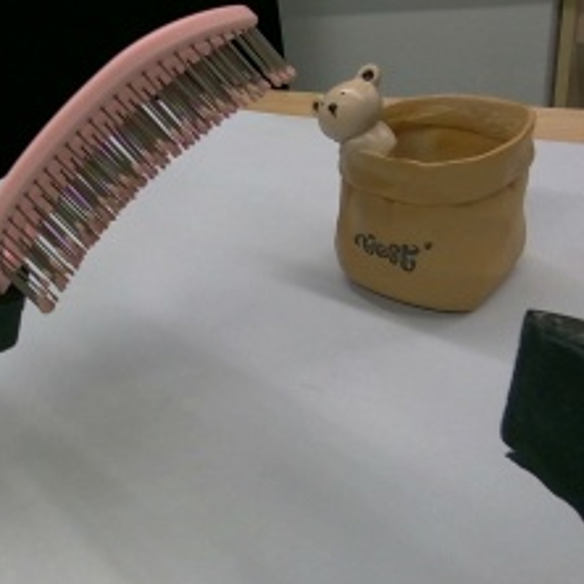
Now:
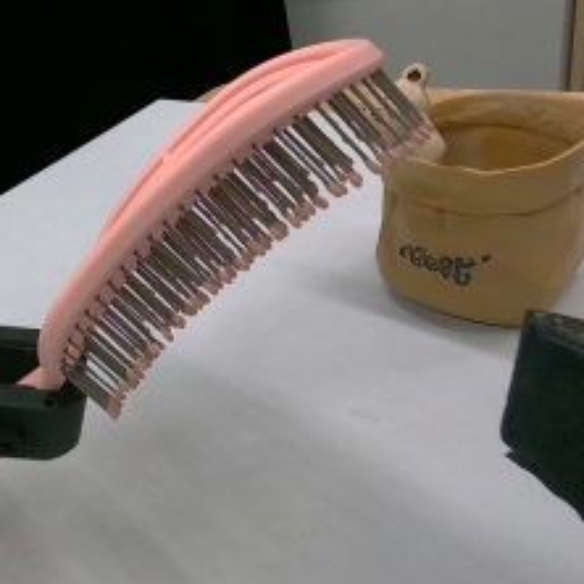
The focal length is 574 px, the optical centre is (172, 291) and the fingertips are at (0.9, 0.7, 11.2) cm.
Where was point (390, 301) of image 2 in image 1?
[346, 288]
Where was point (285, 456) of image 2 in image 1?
[236, 419]
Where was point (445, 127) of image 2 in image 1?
[400, 127]
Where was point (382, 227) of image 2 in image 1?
[340, 218]
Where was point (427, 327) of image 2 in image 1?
[377, 311]
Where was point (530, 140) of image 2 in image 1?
[477, 142]
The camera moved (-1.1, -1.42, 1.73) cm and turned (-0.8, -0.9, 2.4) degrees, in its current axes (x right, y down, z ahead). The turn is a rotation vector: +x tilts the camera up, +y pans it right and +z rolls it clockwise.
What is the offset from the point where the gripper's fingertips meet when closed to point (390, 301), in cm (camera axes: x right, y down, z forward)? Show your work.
Match in image 1: (346, 288)
Lens distortion: small
Corrected for the turn = (346, 288) rotated by (0.8, 0.9, -2.4) degrees = (355, 272)
Parallax in x = 355 - 390 = -35 px
Pixels from centre = 355 - 172 = 183 px
Depth = (focal length · move right - pixels from centre · move ahead) / parallax = (574 · (-1.1) - 183 · 1.73) / (-35) = (-631.4 - 316.59) / (-35) = -947.99 / (-35) = 27.1 cm
Right of the camera = (x - centre x) · depth / focal length = (390 - 172) · 27.1 / 574 = 10.3 cm
Down from the camera = (y - centre y) · depth / focal length = (301 - 291) · 27.1 / 574 = 0.5 cm
From the fingertips = (right, down, depth) - fingertips = (10.3, 0.5, 27.1) - (0.9, 0.7, 11.2) = (9.4, -0.2, 15.9) cm
Between the fingers? no
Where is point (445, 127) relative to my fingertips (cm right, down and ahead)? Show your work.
Match in image 1: (400, 127)
Lens distortion: small
Corrected for the turn = (400, 127) rotated by (0.8, 0.9, -2.4) degrees = (404, 108)
Parallax in x = 404 - 445 = -41 px
Pixels from centre = 404 - 172 = 232 px
Depth = (focal length · move right - pixels from centre · move ahead) / parallax = (574 · (-1.1) - 232 · 1.73) / (-41) = (-631.4 - 401.36) / (-41) = -1032.76 / (-41) = 25.2 cm
Right of the camera ≈ 12.1 cm
Down from the camera ≈ -7.2 cm
From the fingertips = (right, down, depth) - fingertips = (12.1, -7.2, 25.2) - (0.9, 0.7, 11.2) = (11.2, -7.9, 14.0) cm
Between the fingers? no
